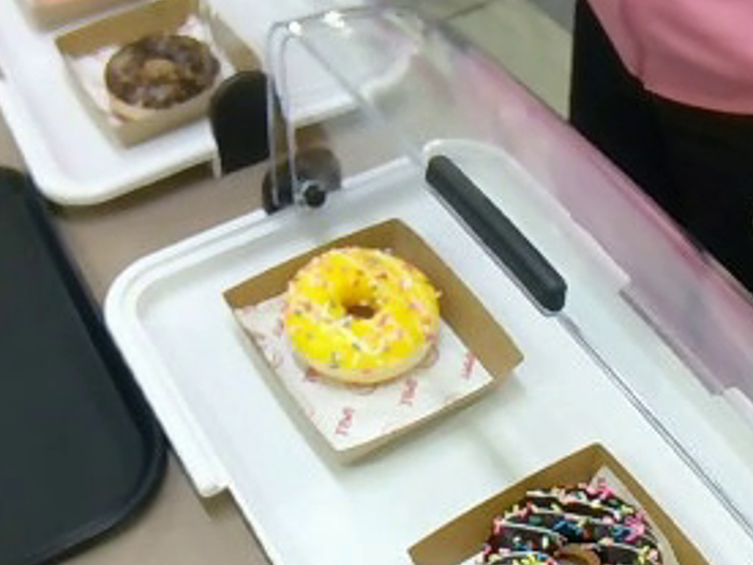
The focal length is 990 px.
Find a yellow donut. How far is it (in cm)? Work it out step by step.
Pixel: (364, 312)
Endpoints: (287, 316), (437, 316)
Size in pixels = 437 - 287 = 150 px
True size ~ 9.0 cm
Distance from the camera = focal length * true size / size in pixels = 990 * 9.0 / 150 = 59.4 cm
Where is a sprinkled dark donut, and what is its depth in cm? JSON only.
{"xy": [582, 525], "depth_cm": 50.2}
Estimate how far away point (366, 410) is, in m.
0.58
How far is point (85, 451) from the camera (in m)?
0.56
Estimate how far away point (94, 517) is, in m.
0.54
